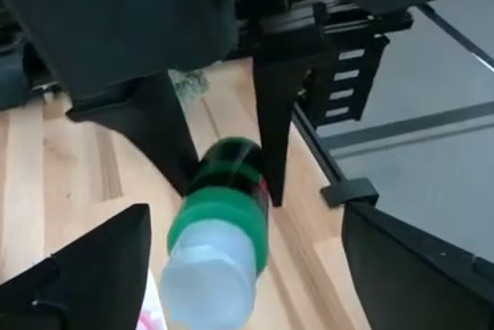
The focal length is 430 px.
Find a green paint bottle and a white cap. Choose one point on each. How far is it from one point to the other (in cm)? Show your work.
Green paint bottle: pixel (219, 227), depth ~ 12.8 cm
White cap: pixel (207, 284), depth ~ 11.5 cm
Gap across the image ~ 1.3 cm
Depth gap = 12.8 - 11.5 = 1.3 cm
Total distance = sqrt(gap across the image**2 + depth gap**2) = sqrt(1.3**2 + 1.3**2) = 1.8 cm
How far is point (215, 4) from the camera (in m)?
0.093
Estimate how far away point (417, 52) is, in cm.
211.2
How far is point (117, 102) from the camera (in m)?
0.159
